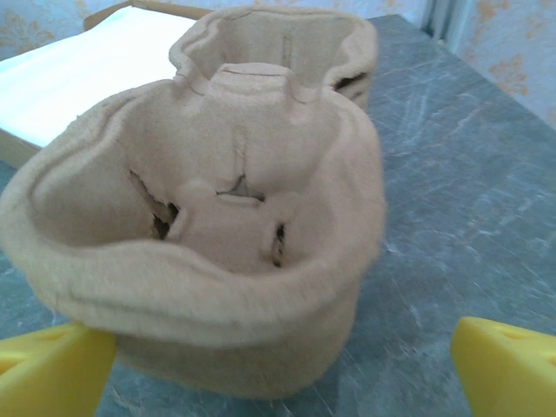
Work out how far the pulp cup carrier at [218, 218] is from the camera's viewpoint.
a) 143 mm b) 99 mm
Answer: a
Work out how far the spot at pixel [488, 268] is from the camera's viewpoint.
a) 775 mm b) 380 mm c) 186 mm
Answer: c
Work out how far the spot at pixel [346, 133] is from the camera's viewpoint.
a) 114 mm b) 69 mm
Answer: a
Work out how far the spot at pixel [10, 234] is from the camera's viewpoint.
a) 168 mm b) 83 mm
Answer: b
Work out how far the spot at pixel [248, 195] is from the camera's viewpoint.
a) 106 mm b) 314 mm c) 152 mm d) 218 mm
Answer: c
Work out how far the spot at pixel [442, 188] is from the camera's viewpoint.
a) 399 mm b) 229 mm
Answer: b
